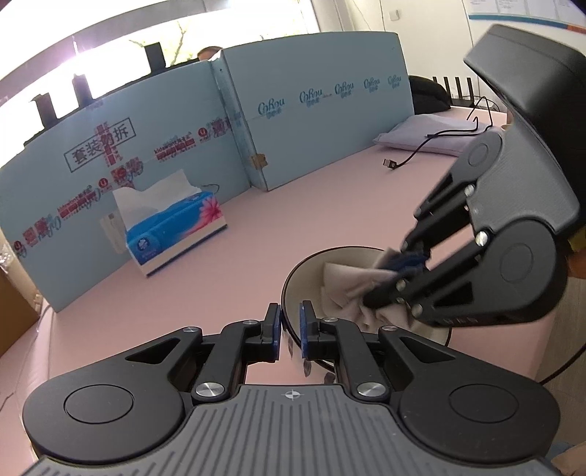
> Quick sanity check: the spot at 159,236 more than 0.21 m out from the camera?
yep
